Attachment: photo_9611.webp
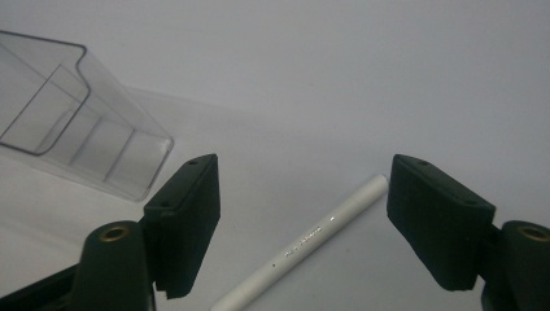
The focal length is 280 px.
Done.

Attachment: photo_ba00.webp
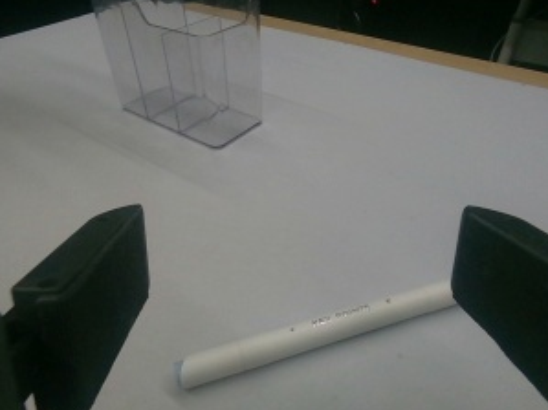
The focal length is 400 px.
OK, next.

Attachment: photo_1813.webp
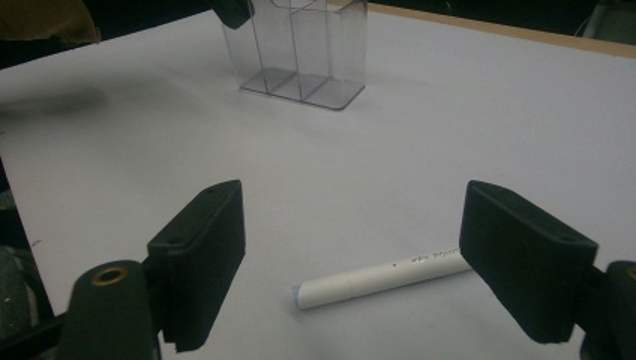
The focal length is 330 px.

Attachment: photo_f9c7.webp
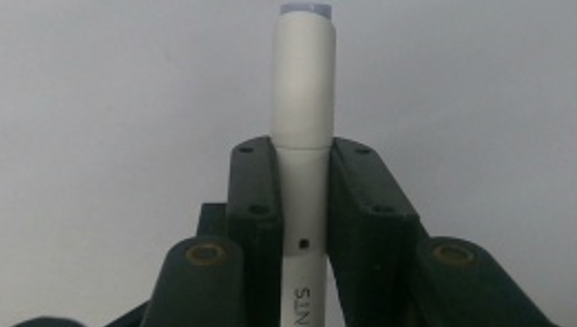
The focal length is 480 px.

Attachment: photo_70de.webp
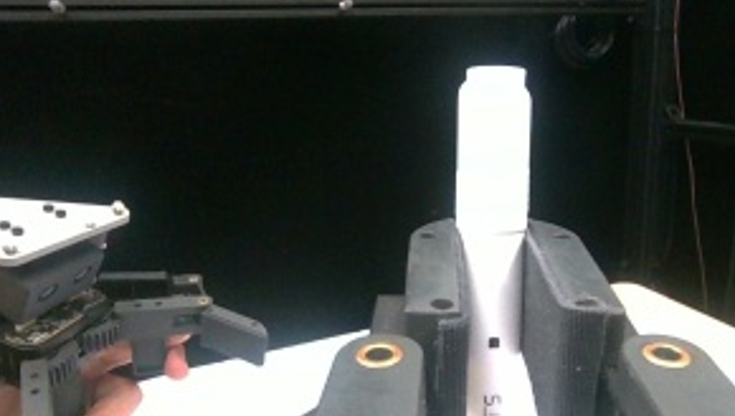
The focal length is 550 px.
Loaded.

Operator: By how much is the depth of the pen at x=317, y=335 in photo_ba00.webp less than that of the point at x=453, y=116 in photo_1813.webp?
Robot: 106 mm
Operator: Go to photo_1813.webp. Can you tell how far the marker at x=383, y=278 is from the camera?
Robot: 159 mm
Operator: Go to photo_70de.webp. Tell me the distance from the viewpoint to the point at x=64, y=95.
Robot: 998 mm
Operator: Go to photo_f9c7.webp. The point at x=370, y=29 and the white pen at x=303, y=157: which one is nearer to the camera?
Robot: the white pen at x=303, y=157
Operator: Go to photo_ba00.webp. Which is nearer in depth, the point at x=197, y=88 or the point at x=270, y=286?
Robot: the point at x=270, y=286
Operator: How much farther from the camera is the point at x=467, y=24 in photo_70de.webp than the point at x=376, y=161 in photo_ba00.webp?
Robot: 969 mm
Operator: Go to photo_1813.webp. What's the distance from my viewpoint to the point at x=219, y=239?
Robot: 77 mm
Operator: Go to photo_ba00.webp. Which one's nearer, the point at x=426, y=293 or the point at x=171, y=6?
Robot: the point at x=426, y=293
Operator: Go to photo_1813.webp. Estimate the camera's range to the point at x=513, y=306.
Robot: 79 mm
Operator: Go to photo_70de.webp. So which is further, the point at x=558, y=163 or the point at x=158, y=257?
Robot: the point at x=558, y=163
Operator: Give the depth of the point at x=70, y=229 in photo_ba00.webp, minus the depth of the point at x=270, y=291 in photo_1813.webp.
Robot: 69 mm
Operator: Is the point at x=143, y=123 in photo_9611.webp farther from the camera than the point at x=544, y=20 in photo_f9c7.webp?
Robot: yes
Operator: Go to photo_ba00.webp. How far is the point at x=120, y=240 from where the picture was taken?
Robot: 76 mm
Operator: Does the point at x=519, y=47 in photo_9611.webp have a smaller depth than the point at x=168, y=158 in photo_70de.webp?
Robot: yes
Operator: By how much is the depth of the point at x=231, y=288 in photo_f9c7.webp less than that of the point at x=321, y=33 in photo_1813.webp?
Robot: 202 mm
